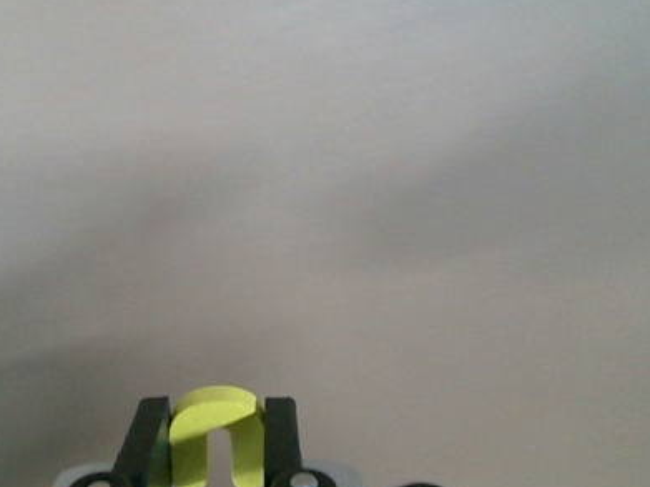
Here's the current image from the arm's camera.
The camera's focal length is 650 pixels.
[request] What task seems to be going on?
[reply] You seem to be holding a yellow-green arch-shaped piece in your gripper, perhaps to move it somewhere.
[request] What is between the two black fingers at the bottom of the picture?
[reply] A yellow-green arch-shaped piece
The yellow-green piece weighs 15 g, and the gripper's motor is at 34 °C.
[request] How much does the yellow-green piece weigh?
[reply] 15 g
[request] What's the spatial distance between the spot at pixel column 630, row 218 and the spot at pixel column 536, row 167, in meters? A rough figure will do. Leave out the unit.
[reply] 0.05
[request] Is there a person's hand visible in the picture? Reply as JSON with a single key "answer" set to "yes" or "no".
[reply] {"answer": "no"}
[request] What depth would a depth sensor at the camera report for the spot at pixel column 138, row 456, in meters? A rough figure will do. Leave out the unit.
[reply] 0.13
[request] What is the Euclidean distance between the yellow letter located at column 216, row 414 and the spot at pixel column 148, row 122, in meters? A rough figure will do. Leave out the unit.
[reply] 0.14
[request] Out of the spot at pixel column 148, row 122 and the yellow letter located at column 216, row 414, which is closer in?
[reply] yellow letter located at column 216, row 414
